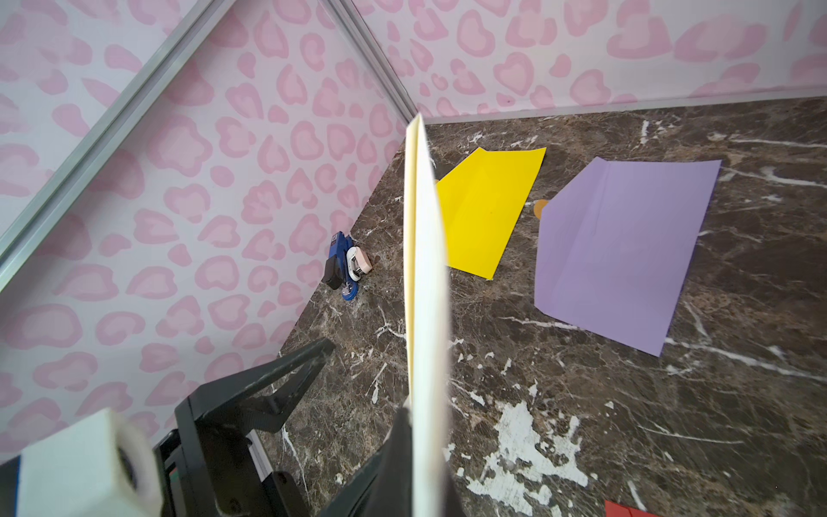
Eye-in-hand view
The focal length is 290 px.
Measured along the approach axis, the fingertips are short of the purple envelope at (x=621, y=221) by 27.6 cm.
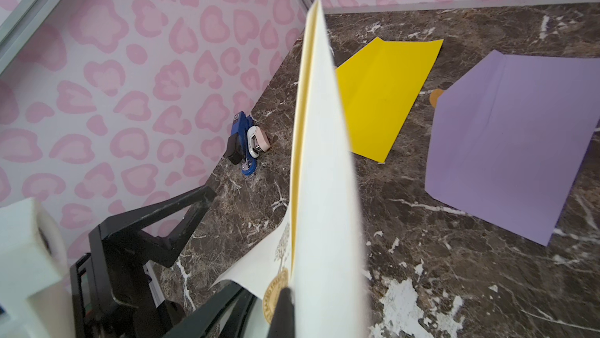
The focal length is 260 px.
Measured along the approach axis, the fingertips are short of the purple envelope at (x=518, y=114) by 25.5 cm.
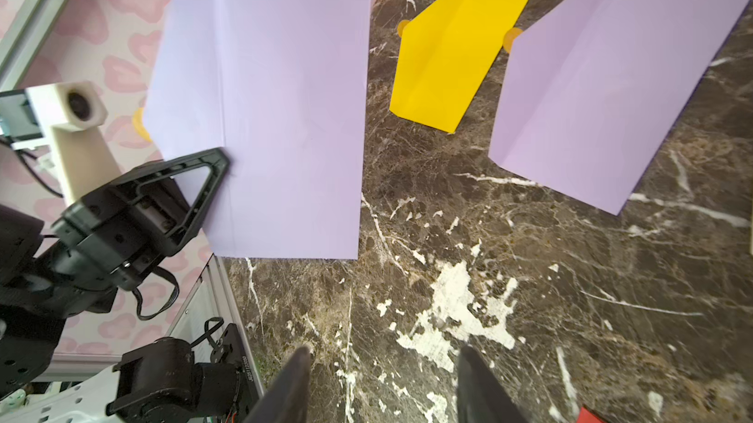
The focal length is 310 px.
Measured along the approach axis, the fingertips are short of the purple envelope at (x=606, y=68) by 25.0 cm.
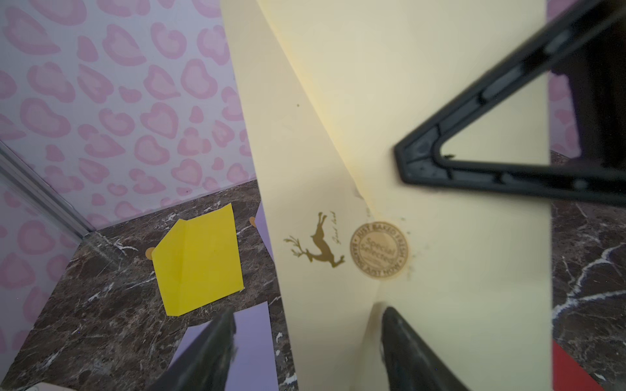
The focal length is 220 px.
Measured along the approach axis, the fingertips are short of the gold seal at (x=379, y=246) by 0.9 cm.
